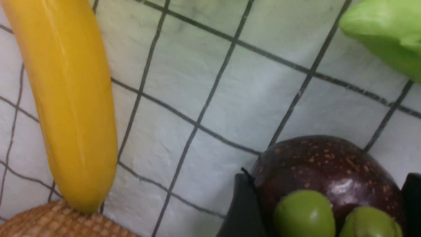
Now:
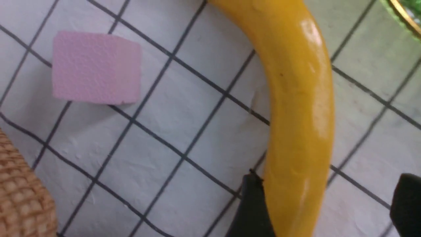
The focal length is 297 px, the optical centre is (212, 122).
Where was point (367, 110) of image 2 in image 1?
[145, 21]
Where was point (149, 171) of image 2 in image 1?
out of view
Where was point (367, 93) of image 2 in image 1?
[140, 2]
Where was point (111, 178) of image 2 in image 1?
out of view
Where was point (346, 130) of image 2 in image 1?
[136, 49]
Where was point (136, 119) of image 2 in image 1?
out of view
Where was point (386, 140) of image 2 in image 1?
[174, 49]
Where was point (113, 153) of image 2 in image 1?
out of view
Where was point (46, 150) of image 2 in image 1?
out of view
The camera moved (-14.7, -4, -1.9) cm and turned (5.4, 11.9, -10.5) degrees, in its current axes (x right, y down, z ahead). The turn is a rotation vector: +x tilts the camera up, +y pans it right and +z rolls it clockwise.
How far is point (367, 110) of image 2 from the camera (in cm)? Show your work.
Same point in image 1: (145, 21)
Lens distortion: small
Without the rotation = (145, 21) rotated by (-5.4, -11.9, 10.5) degrees = (98, 29)
Parallax in x = 98 − 367 = -269 px
Pixels from centre = 98 − 212 = -114 px
Depth = (focal length × move right − pixels from centre × move ahead) ÷ parallax = (297 × (-14.7) − (-114) × (-1.9)) ÷ (-269) = (-4365.9 − 216.6) ÷ (-269) = -4582.5 ÷ (-269) = 17.0 cm
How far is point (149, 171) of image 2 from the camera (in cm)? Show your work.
Same point in image 1: out of view, so can't triangulate
Depth by eye ≈ 19.5 cm
